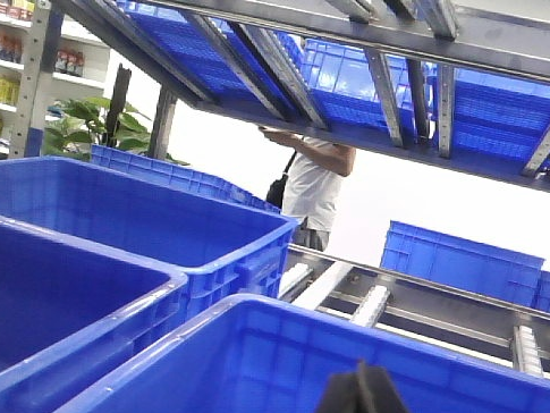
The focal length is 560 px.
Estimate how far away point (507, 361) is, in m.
1.123
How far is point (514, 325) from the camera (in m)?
1.163
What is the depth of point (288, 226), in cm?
81.2
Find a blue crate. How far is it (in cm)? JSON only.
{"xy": [492, 271], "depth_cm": 153.8}
